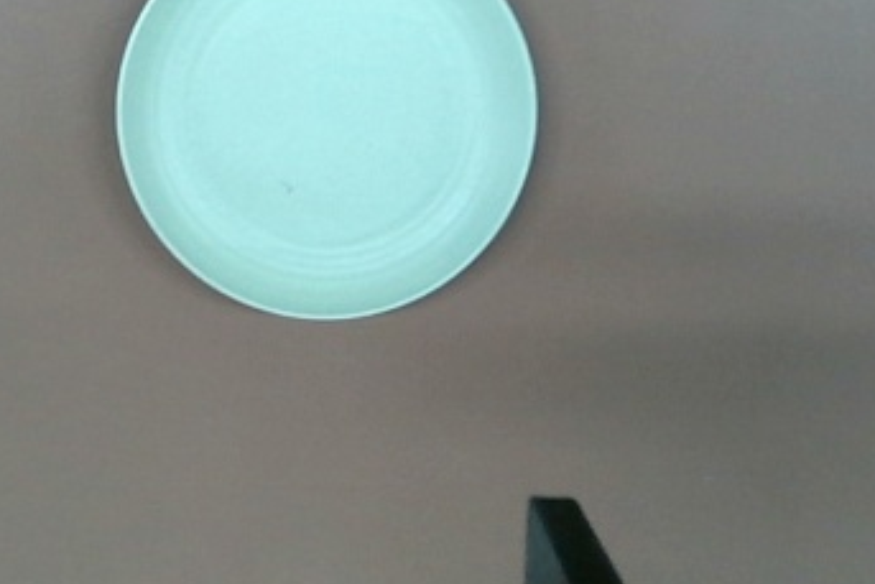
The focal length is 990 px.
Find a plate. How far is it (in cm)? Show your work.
Position in the image: (330, 80)
Edge pixels: (118, 110), (534, 110)
Apparent span = 534 - 118 = 416 px
Actual span ≈ 22.6 cm
Depth = focal length · actual span / apparent span = 990 · 22.6 / 416 = 53.8 cm
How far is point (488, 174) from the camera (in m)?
0.548
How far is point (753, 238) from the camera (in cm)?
56.2
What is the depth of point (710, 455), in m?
0.576
